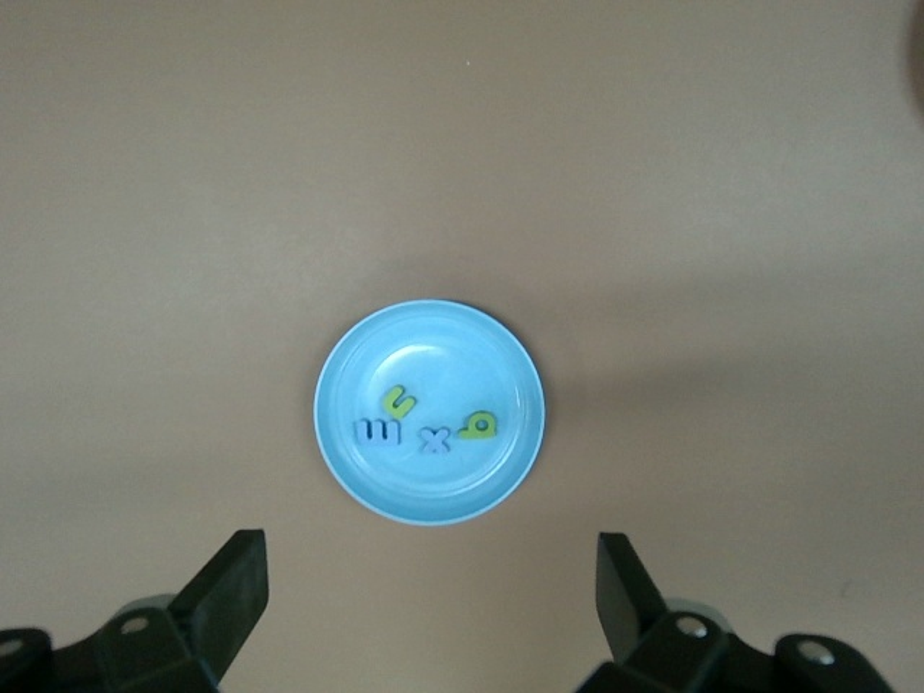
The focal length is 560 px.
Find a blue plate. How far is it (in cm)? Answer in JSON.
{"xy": [429, 413], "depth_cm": 50.6}
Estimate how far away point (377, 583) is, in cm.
53.3
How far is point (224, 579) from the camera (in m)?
0.124
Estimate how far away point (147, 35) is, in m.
0.466
